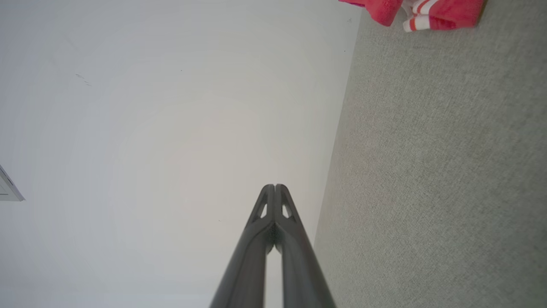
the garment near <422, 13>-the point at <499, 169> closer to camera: The point at <499, 169>
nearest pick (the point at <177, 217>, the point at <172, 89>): The point at <172, 89>
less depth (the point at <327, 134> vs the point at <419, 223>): The point at <419, 223>
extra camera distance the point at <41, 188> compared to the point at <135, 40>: 11.9 centimeters
